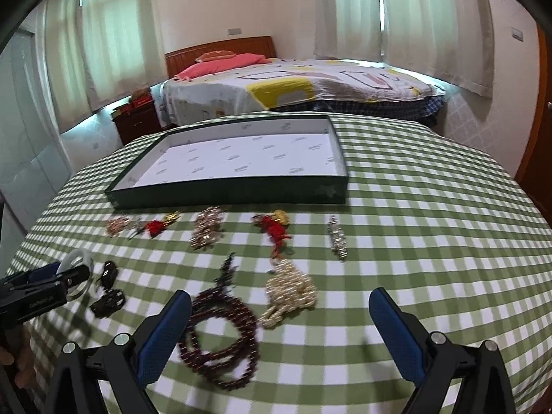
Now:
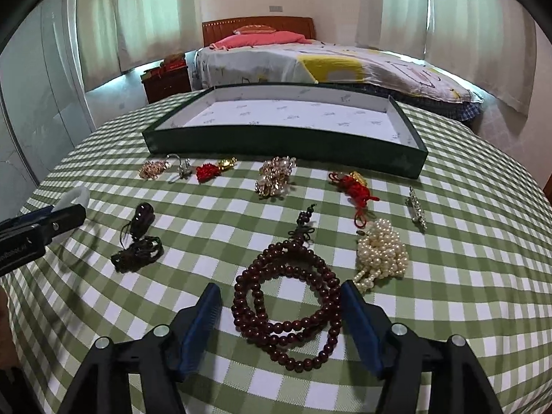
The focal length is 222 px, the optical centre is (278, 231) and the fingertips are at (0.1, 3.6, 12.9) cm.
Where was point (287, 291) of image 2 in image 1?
[212, 327]
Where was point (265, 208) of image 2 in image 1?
[198, 257]
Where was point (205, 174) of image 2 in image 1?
[153, 229]
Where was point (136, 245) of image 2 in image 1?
[106, 296]
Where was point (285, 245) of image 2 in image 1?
[210, 292]
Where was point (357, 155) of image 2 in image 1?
[283, 193]
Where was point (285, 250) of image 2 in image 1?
[210, 296]
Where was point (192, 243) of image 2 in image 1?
[145, 292]
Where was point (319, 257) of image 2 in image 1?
[237, 299]
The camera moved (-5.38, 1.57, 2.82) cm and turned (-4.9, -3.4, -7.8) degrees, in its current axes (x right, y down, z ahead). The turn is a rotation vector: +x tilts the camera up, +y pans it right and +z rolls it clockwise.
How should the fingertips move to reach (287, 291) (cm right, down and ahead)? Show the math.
Same point in image 1: (212, 327)
Lens distortion: too large to triangulate
Depth by eye ≈ 12.7 cm
Right of the camera = (x - centre x) × depth / focal length = (287 - 278) × 12.7 / 222 = 0.5 cm
Down from the camera = (y - centre y) × depth / focal length = (291 - 231) × 12.7 / 222 = 3.4 cm
Offset = (right, down, depth) - fingertips = (0.5, 3.4, 12.7) - (0.1, 3.6, 12.9) = (0.4, -0.2, -0.2) cm
Between the fingers? yes
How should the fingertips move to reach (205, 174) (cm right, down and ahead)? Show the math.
Same point in image 1: (153, 229)
Lens distortion: too large to triangulate
Depth by eye ≈ 19.6 cm
Right of the camera ≈ -6.9 cm
Down from the camera ≈ -5.4 cm
Offset = (right, down, depth) - fingertips = (-6.9, -5.4, 19.6) - (0.1, 3.6, 12.9) = (-7.0, -9.0, 6.7) cm
Between the fingers? no
